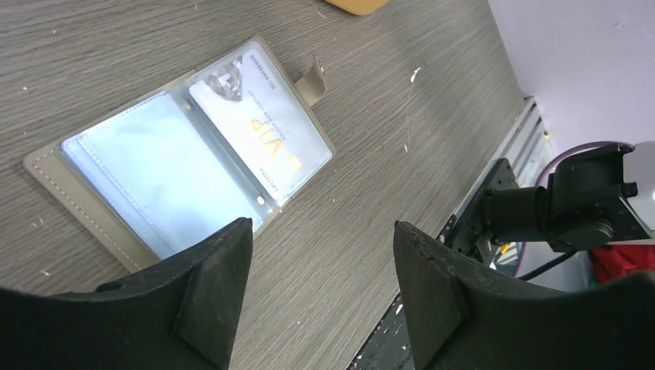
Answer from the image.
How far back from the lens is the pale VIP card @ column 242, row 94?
20.9 centimetres
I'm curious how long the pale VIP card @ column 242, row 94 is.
9.3 centimetres
